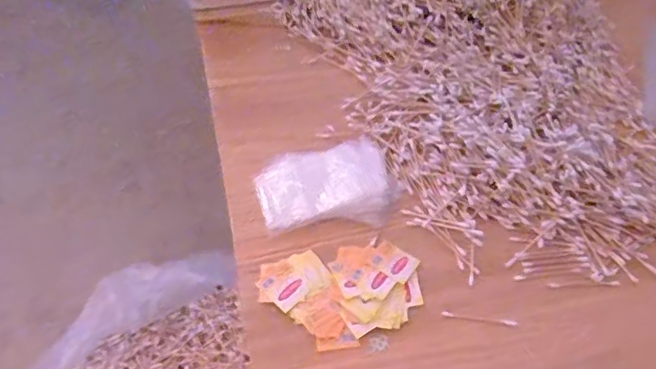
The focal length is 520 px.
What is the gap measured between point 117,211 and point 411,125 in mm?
772

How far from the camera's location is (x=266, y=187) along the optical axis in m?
0.527

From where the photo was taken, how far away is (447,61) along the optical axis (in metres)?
0.623

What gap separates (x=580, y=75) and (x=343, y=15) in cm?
29.7

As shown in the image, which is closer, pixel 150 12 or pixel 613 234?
pixel 613 234

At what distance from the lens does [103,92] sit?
1.075 metres

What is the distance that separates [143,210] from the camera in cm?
111.0

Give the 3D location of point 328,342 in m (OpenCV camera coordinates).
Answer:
(0.000, 0.140, 0.459)

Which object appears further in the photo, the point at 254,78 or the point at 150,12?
the point at 150,12

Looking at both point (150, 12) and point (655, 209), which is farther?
point (150, 12)

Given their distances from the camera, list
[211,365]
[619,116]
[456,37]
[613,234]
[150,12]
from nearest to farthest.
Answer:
[613,234]
[619,116]
[456,37]
[211,365]
[150,12]

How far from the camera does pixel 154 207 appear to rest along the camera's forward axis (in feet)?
3.641

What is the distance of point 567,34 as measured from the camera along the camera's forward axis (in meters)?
0.624

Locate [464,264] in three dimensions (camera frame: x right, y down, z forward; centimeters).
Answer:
(13.3, 7.8, 50.3)

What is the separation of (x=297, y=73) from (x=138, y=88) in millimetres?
561

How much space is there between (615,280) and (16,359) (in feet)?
3.552

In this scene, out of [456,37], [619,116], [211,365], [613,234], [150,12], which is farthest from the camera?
[150,12]

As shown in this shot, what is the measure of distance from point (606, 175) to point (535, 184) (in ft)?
0.236

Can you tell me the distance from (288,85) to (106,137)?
2.071ft

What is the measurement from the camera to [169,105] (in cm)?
107.4

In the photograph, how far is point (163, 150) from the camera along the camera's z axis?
43.14 inches

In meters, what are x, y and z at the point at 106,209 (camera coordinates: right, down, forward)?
(-0.473, 0.054, 1.107)

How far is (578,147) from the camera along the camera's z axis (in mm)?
526
